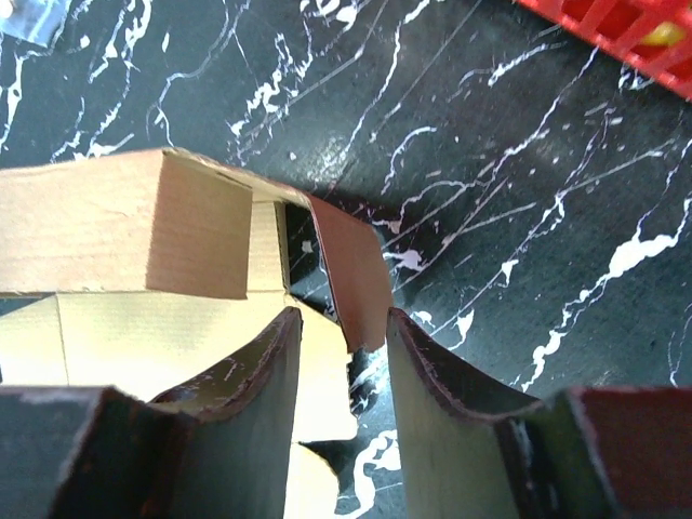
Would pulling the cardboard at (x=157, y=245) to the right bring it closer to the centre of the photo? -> yes
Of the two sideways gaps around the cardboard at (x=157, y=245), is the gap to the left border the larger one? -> no
